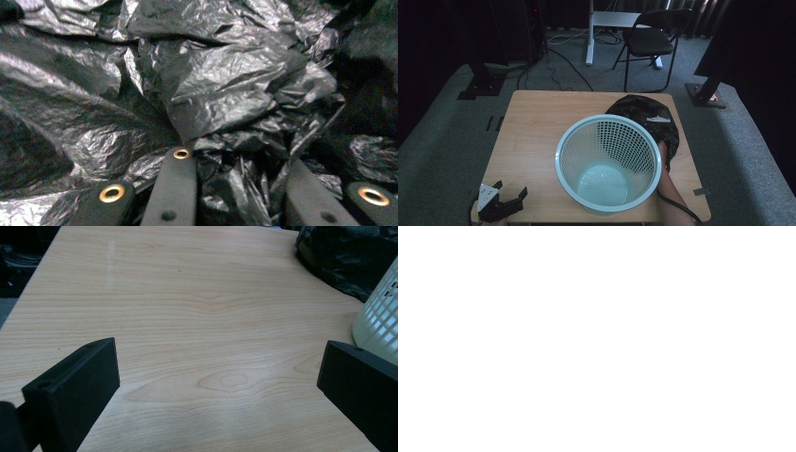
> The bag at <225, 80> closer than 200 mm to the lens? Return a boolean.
True
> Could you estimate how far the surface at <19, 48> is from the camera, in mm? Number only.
175
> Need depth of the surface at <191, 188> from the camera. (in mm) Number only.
69
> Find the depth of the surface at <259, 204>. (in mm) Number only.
69
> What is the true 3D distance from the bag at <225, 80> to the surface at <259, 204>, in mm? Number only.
47
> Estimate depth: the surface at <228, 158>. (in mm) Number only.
78
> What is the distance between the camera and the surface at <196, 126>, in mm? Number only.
78
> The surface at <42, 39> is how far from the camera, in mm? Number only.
186
